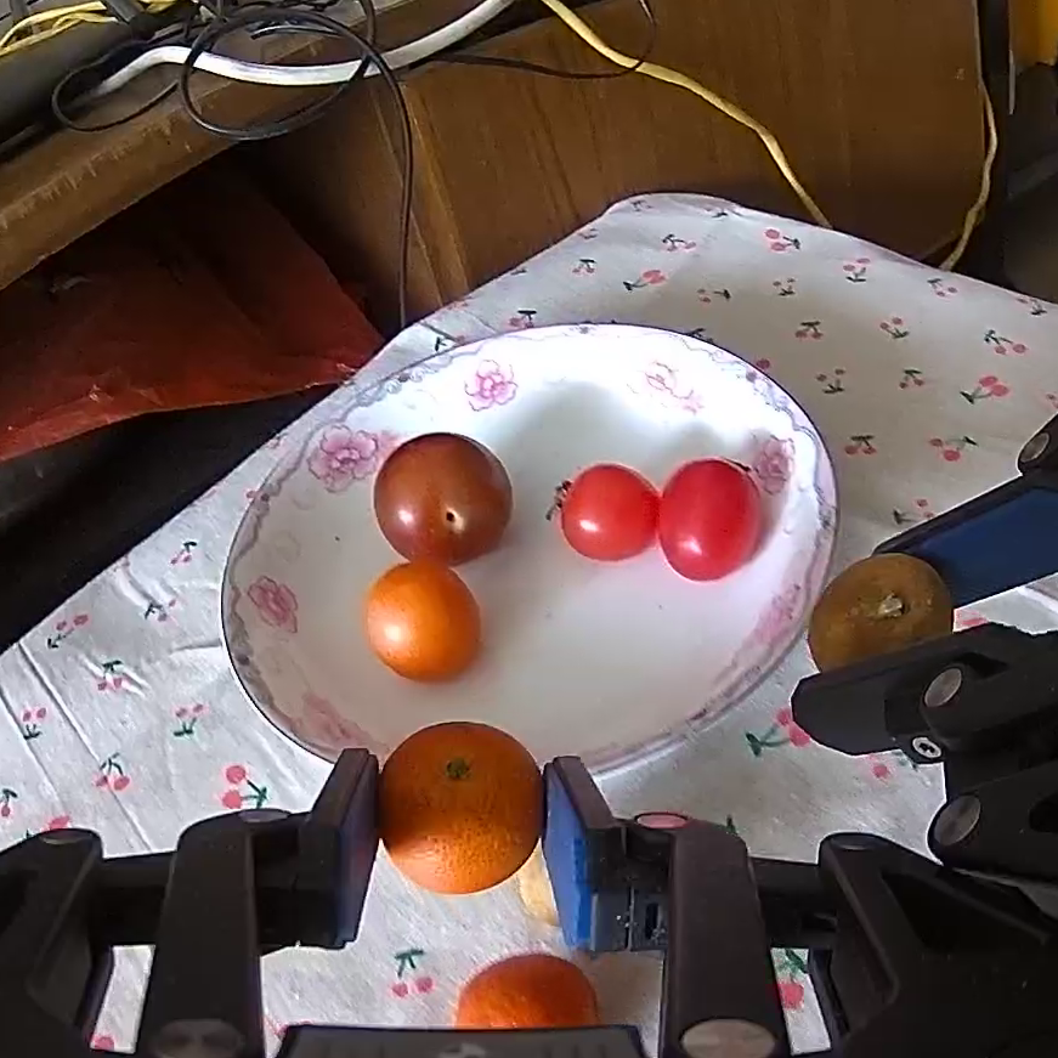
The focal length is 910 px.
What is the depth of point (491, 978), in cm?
16.8
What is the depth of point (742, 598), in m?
0.238
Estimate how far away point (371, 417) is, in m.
0.312
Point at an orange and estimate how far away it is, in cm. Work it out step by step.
Pixel: (462, 805)
Opposite edges: (460, 723), (460, 894)
Size in pixels = 894 - 723 = 171 px
Real size ≈ 2.8 cm
Distance from the camera = focal length × real size / size in pixels = 910 × 2.8 / 171 = 14.9 cm
